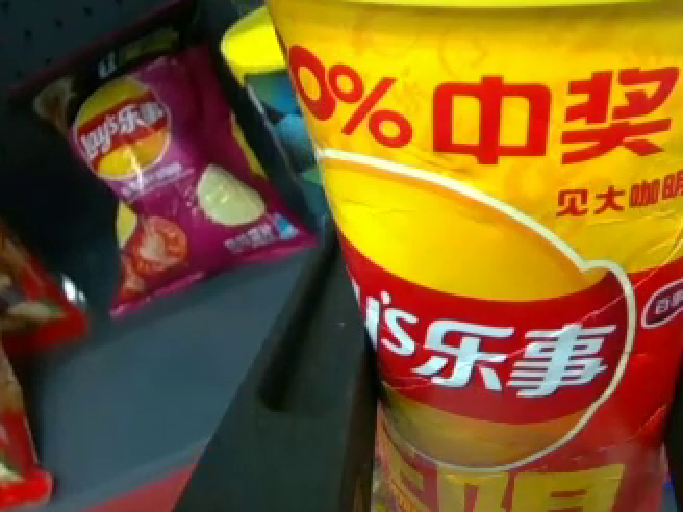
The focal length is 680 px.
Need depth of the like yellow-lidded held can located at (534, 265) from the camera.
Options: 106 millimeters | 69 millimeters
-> 69 millimeters
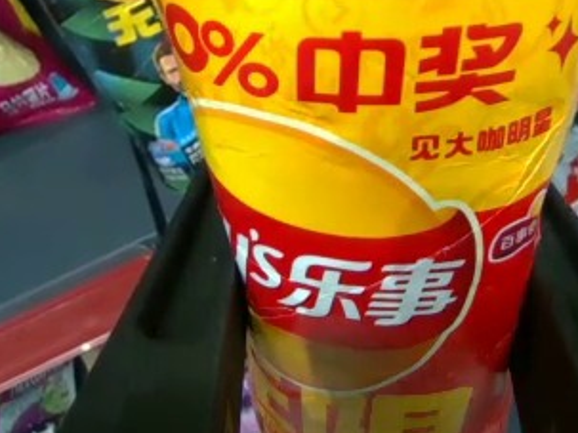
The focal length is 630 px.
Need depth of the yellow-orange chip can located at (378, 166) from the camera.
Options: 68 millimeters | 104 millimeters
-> 68 millimeters
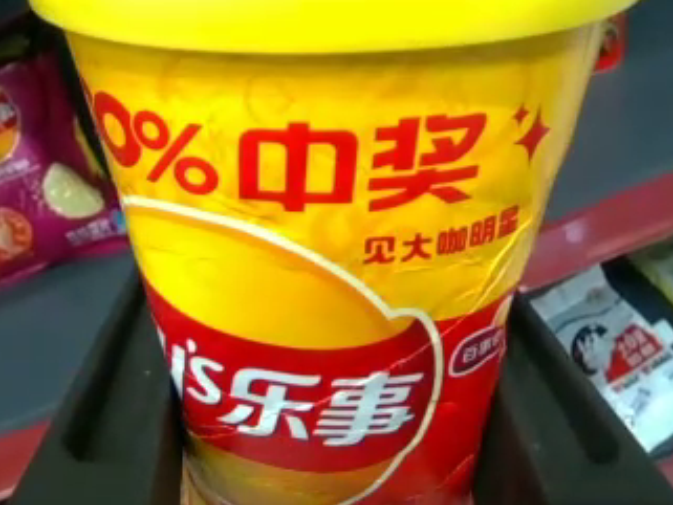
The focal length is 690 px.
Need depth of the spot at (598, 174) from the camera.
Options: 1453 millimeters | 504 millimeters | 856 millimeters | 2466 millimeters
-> 504 millimeters
